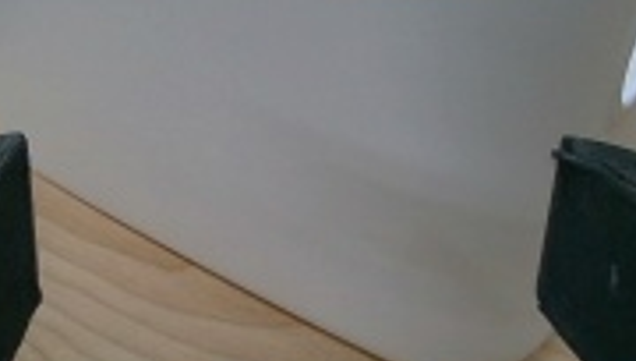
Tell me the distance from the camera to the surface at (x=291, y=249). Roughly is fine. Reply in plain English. Along the camera's viewing axis, the surface at (x=291, y=249) is 0.22m out.
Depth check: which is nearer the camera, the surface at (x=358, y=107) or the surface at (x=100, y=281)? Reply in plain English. Between the surface at (x=358, y=107) and the surface at (x=100, y=281), the lens is nearest to the surface at (x=358, y=107).
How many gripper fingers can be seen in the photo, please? Two gripper fingers
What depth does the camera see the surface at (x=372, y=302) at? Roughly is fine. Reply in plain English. Seen from the camera, the surface at (x=372, y=302) lies at a depth of 0.22m.
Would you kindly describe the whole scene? A large, smooth, pale grey or white surface fills most of the view, with light brown wood grain showing at the lower left. Dark gripper fingers come in at the left and right edges, and a small bright white patch shows at the upper right.
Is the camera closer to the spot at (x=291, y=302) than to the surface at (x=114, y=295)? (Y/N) Y.
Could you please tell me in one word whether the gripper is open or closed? Open
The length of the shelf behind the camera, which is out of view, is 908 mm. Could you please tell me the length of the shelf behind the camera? The shelf behind the camera is 908 mm long.
